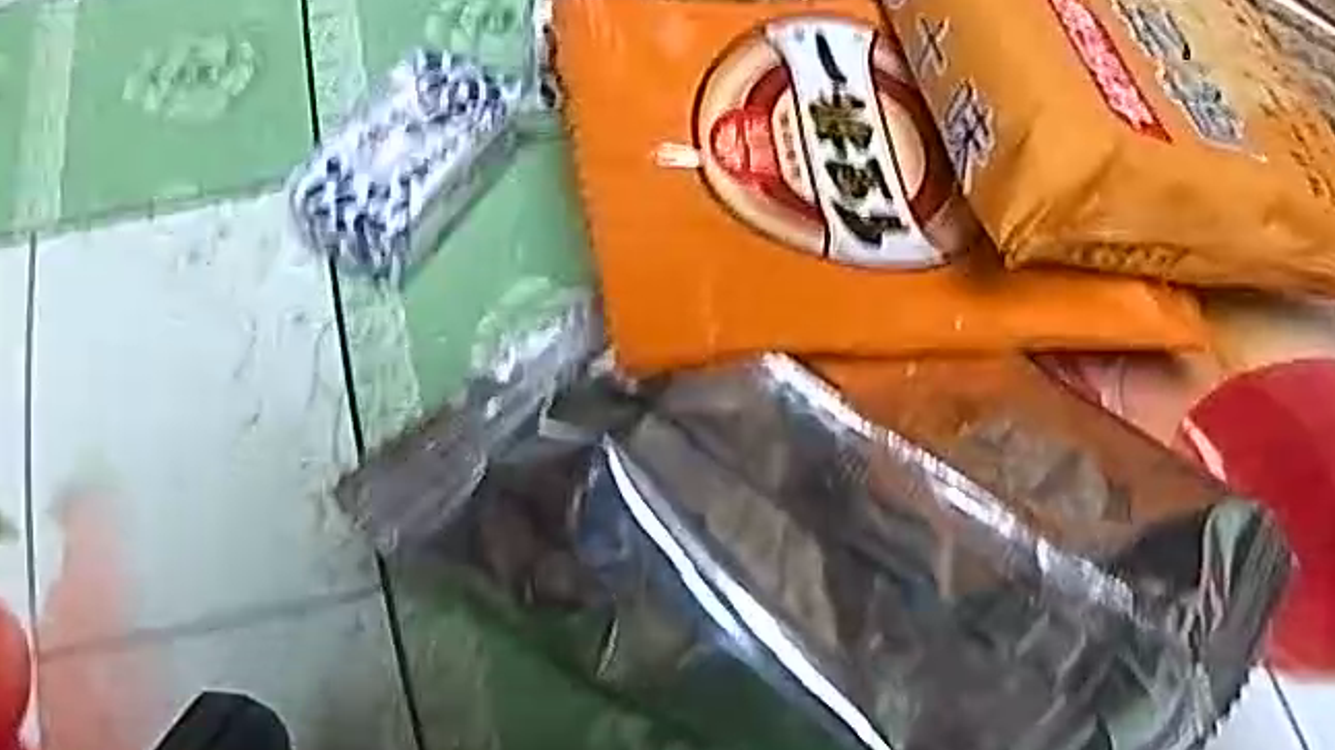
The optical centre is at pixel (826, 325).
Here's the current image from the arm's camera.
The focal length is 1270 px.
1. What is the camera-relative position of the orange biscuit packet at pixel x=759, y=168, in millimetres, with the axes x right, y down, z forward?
-8, -20, 157
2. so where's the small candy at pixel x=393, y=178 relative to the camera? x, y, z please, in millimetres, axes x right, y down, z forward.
-60, -21, 169
